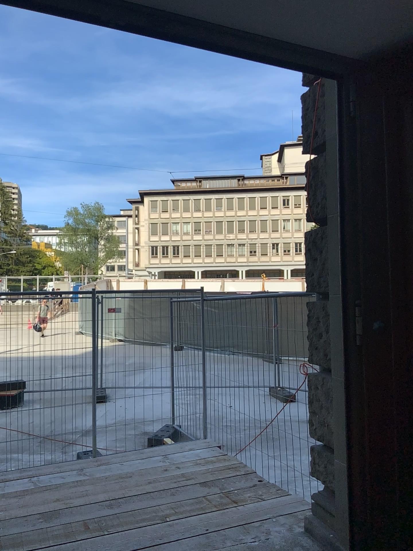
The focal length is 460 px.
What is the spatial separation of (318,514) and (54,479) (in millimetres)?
2398

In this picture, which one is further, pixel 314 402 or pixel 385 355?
pixel 314 402

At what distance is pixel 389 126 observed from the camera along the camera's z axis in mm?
2264

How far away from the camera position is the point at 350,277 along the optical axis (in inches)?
95.1

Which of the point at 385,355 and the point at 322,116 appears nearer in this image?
the point at 385,355

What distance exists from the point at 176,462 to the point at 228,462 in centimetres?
52

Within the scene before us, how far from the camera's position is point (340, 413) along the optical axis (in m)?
2.44

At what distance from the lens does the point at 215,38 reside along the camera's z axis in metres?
2.22

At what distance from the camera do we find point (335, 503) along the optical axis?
2.50 m

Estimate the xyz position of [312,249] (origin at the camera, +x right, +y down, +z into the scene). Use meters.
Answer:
(0.75, -0.14, 3.22)

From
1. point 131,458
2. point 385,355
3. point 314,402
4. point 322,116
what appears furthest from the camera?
point 131,458

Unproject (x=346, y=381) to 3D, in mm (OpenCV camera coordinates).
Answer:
(737, 584, 2402)

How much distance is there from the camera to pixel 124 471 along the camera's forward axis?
4.35 metres

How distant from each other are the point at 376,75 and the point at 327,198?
73 cm

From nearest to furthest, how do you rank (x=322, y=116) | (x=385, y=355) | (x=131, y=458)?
(x=385, y=355), (x=322, y=116), (x=131, y=458)

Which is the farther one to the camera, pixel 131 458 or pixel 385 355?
pixel 131 458

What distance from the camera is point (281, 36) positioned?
223 centimetres

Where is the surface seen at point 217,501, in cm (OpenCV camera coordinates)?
(9, 186, 368)

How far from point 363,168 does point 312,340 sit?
4.42ft

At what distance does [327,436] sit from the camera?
10.00ft

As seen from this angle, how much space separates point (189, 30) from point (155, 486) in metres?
3.53

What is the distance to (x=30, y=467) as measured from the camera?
14.9 feet

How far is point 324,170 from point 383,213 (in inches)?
28.0
